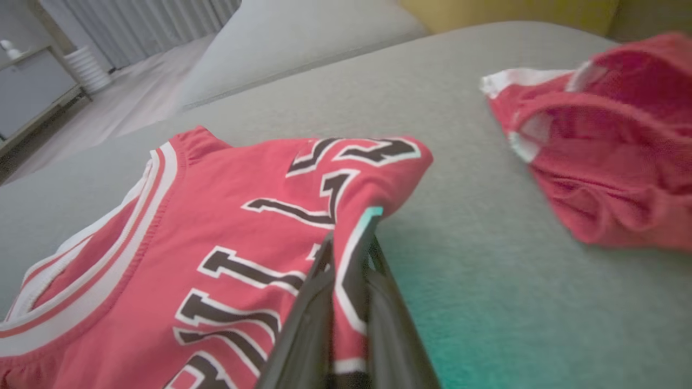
**Point to any cloth, then give the depth in cm.**
(216, 216), 13 centimeters

**Work out whether the spot at pixel (431, 108) or the spot at pixel (108, 43) is the more distant one.**
It's the spot at pixel (108, 43).

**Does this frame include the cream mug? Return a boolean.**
False

